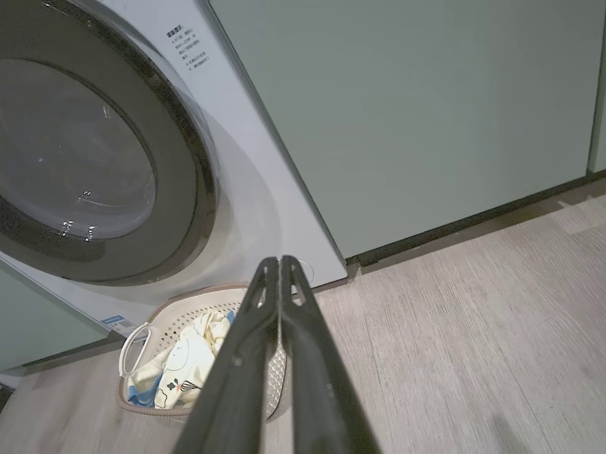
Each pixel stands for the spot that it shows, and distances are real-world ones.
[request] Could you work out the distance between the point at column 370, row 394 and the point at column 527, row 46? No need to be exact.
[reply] approx. 523 millimetres
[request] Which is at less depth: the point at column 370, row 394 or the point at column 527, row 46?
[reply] the point at column 527, row 46
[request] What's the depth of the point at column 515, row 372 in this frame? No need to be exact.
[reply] approx. 439 millimetres
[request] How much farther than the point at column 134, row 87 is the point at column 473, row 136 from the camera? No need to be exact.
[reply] approx. 119 millimetres
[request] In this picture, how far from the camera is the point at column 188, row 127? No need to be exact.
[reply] approx. 368 millimetres
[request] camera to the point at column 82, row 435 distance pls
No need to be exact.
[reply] approx. 685 millimetres
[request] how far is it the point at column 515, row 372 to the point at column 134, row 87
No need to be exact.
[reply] approx. 615 millimetres
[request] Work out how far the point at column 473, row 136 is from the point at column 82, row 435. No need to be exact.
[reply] approx. 1023 millimetres
